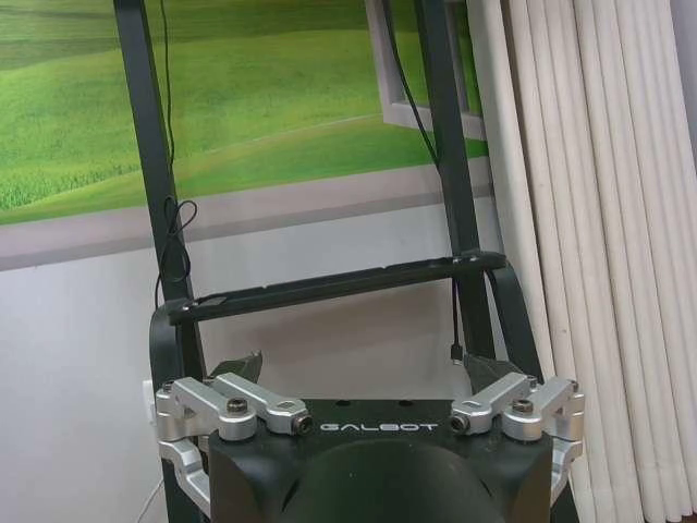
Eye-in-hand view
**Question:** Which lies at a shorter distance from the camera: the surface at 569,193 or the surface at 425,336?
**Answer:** The surface at 569,193.

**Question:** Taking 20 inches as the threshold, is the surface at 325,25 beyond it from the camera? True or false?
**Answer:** True.

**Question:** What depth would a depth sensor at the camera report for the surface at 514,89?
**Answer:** 31.3 inches.

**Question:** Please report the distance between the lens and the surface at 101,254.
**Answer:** 32.6 inches.

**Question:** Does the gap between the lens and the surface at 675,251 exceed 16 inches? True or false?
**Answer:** True.

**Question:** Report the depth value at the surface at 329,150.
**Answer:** 34.4 inches.

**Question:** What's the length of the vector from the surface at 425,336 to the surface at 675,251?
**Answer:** 19.9 inches.

